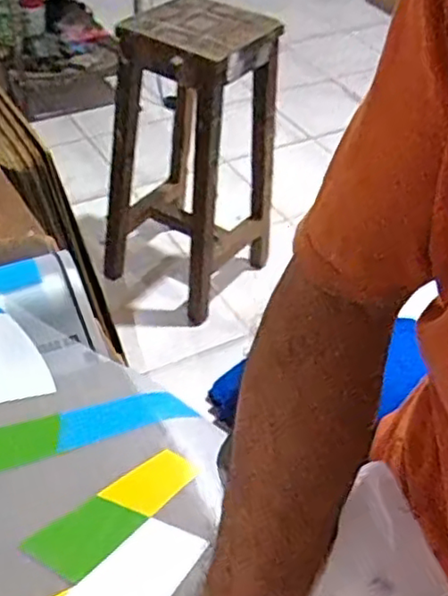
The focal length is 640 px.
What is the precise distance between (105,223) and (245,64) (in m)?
0.640

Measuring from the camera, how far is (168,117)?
9.269 ft

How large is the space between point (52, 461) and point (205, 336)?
4.081ft

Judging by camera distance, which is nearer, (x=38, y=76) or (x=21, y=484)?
(x=21, y=484)

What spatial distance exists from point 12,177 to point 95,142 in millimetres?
1645

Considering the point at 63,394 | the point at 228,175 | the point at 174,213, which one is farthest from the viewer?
the point at 228,175

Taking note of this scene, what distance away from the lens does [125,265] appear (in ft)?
6.587

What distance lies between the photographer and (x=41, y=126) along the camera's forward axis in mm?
2610

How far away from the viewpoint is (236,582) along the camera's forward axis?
0.352 m

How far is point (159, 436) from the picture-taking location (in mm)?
612

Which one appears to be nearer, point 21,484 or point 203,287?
point 21,484

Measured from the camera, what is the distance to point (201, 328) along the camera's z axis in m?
1.845

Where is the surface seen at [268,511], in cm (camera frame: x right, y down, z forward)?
(2.6, 12.6, 37.0)

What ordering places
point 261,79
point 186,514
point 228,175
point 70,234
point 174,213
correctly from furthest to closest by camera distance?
point 228,175
point 174,213
point 261,79
point 70,234
point 186,514

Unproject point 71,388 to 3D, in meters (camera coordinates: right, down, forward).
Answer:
(-0.157, 0.094, 0.646)

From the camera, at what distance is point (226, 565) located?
0.356m

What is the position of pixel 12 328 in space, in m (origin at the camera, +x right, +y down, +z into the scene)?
(-0.225, 0.032, 0.664)

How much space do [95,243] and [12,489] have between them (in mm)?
1395

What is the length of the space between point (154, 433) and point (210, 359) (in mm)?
1130

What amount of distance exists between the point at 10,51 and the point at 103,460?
2359mm

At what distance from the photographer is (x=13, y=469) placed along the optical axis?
568mm

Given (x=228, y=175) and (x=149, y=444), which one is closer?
(x=149, y=444)

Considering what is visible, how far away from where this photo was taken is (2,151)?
98.1cm
